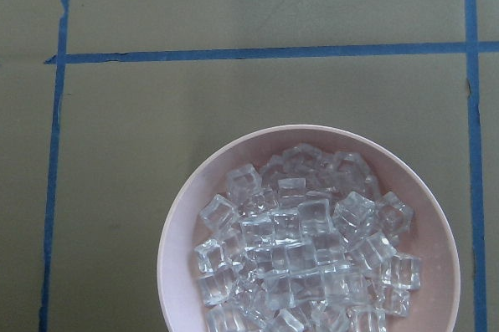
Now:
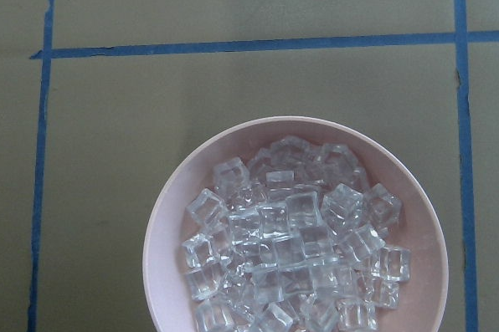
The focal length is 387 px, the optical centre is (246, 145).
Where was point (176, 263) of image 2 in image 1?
[188, 267]
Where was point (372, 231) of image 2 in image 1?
[383, 239]
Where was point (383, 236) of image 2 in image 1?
[394, 244]
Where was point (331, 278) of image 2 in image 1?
[343, 285]
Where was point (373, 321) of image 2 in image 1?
[384, 329]
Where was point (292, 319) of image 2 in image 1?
[303, 326]
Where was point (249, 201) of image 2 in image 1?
[261, 207]
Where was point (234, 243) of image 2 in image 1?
[246, 249]
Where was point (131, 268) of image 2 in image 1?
[141, 272]
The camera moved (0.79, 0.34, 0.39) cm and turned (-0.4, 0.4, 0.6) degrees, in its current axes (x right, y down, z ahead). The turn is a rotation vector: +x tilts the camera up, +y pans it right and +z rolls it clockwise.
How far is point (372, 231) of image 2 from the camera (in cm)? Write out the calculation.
In image 1: (383, 239)
Lens distortion: small
Without the rotation = (383, 239) rotated by (0.4, -0.4, -0.6) degrees = (381, 234)
Parallax in x = 381 - 372 = 9 px, too small to triangulate
Estimated depth ≈ 29.6 cm
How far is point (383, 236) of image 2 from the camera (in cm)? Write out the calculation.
In image 1: (394, 244)
Lens distortion: small
Without the rotation = (394, 244) rotated by (0.4, -0.4, -0.6) degrees = (392, 239)
Parallax in x = 392 - 383 = 9 px, too small to triangulate
Estimated depth ≈ 29.6 cm
